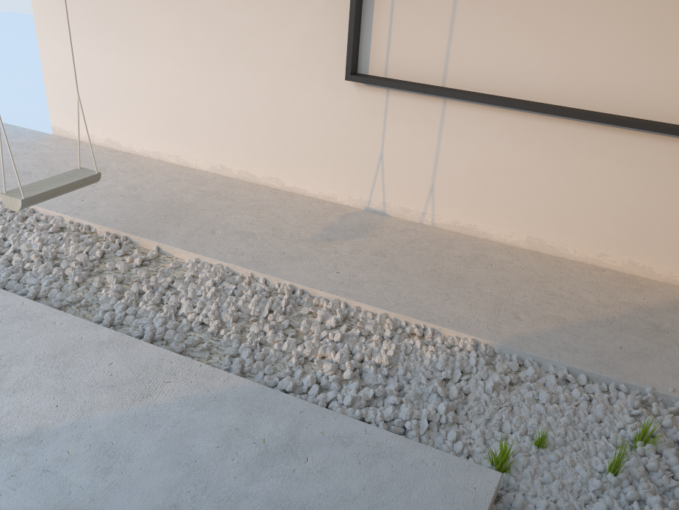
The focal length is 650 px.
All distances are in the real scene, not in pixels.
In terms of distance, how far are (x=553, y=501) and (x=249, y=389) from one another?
1.06 meters

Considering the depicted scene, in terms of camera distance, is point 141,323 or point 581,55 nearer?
point 141,323

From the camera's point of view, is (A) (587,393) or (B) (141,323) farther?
(B) (141,323)

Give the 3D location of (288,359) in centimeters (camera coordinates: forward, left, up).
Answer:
(259, 21, -42)

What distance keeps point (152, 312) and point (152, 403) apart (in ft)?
2.51

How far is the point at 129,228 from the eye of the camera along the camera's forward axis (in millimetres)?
3553

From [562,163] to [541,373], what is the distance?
129 centimetres

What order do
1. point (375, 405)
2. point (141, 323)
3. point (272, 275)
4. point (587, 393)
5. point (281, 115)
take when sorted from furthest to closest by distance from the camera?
point (281, 115)
point (272, 275)
point (141, 323)
point (587, 393)
point (375, 405)

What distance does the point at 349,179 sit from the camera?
4013 millimetres

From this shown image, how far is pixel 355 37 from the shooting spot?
3608 millimetres

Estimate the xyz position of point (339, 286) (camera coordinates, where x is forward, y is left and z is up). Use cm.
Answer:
(310, 0, -15)

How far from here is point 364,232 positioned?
12.2 ft

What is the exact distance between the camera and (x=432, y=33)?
11.4 ft

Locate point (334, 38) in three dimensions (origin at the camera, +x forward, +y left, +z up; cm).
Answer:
(374, 3, 119)

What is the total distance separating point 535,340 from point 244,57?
8.04 ft

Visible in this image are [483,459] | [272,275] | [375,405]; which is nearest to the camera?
[483,459]

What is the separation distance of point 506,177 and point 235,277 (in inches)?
61.4

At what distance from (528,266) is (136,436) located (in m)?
2.26

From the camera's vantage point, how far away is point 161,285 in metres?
3.06

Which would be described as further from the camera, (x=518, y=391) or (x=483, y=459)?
(x=518, y=391)

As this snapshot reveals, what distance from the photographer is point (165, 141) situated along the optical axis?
4.55 m

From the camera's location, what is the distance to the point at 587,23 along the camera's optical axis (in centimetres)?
314

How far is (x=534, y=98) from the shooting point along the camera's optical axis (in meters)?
3.35
